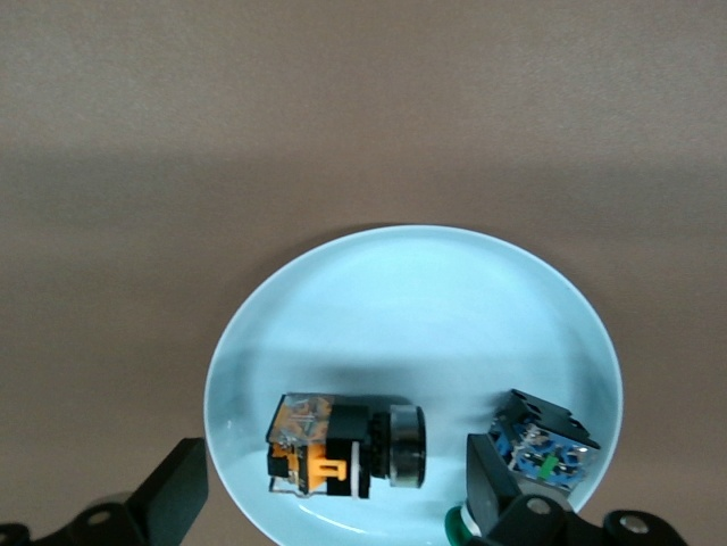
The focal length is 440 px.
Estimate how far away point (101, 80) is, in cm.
17.1
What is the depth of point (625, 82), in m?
0.169
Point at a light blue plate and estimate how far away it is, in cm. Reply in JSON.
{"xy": [437, 317], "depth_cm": 19.7}
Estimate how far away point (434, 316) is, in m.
0.197
